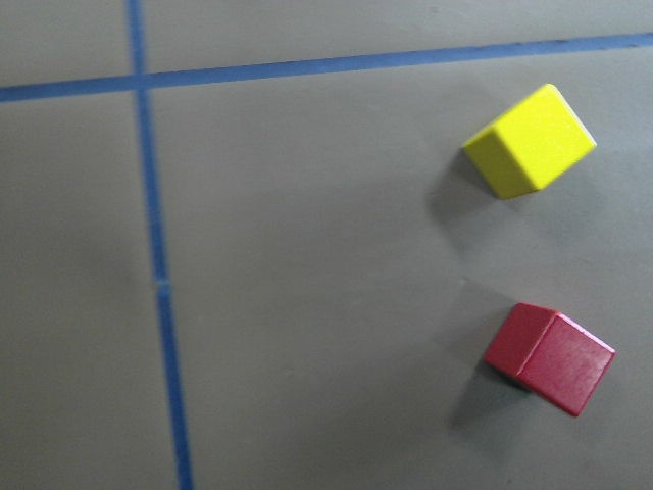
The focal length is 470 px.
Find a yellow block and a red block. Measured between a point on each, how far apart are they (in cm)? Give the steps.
Yellow block: at (536, 140), depth: about 29.0 cm
Red block: at (541, 347), depth: about 29.4 cm
Difference across the image: about 12.8 cm
Depth difference = 29.4 - 29.0 = 0.4 cm
Total distance = sqrt(difference across the image^2 + depth difference^2) = sqrt(12.8^2 + 0.4^2) = 12.8 cm
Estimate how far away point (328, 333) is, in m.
0.328
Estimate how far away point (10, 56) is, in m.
0.310
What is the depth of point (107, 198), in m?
0.315
